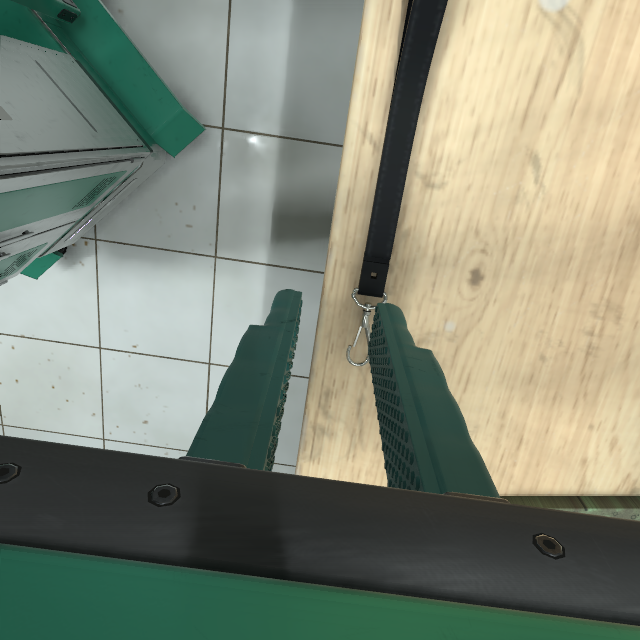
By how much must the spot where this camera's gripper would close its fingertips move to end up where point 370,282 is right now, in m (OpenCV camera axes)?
(0.020, -0.021, 0.038)

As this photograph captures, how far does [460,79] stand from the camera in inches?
8.45

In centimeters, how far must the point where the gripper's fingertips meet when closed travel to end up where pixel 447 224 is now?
8.3

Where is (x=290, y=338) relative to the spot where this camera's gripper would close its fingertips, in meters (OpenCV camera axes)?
(-0.017, 0.005, -0.053)

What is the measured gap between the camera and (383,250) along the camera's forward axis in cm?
24.0

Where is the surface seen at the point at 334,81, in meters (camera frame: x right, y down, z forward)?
(0.031, -0.515, 1.004)

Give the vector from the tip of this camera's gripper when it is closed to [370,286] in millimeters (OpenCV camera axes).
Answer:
(20, -19, 39)

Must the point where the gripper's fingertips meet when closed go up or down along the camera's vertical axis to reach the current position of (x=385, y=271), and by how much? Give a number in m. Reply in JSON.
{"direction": "up", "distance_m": 0.026}

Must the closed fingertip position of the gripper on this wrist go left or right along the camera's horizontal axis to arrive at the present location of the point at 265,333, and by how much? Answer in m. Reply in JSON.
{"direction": "left", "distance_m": 0.025}

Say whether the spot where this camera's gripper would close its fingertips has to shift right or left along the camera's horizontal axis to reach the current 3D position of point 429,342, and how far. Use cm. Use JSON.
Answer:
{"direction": "right", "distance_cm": 5.5}

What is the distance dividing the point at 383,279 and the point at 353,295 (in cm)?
1.8

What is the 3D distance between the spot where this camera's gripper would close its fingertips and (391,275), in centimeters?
5.8

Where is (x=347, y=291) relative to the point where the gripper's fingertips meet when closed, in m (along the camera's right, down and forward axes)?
(0.008, -0.016, 0.046)

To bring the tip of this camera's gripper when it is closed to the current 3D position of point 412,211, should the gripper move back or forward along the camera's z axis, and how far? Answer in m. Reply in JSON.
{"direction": "forward", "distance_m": 0.029}

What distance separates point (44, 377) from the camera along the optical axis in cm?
130.4

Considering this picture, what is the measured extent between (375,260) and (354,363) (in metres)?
0.061

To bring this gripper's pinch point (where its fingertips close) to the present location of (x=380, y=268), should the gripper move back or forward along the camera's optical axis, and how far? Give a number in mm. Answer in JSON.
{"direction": "forward", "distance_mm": 35}

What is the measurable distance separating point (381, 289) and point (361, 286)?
1.1cm

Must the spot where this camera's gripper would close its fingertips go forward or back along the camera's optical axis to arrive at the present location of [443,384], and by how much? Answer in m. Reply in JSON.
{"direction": "back", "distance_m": 0.069}

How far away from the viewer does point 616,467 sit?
0.289 meters
